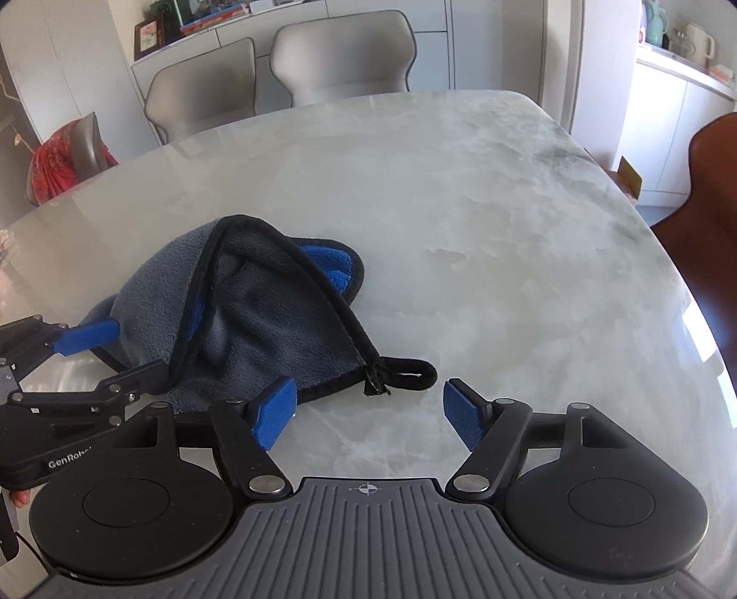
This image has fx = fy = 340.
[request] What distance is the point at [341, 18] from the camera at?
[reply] The point at [341, 18] sits 823 mm from the camera.
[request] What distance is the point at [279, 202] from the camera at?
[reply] The point at [279, 202] sits 352 mm from the camera.
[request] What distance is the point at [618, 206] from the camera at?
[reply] The point at [618, 206] sits 290 mm from the camera.
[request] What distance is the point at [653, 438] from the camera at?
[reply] The point at [653, 438] sits 154 mm from the camera.
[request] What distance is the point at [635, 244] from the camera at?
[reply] The point at [635, 244] sits 254 mm from the camera.
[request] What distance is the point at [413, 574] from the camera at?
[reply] The point at [413, 574] sits 37 mm from the camera.
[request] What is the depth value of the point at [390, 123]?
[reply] The z-distance from the camera to the point at [390, 123] is 445 mm.
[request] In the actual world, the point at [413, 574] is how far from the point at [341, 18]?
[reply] From the point at [413, 574] to the point at [341, 18] it is 1240 mm.
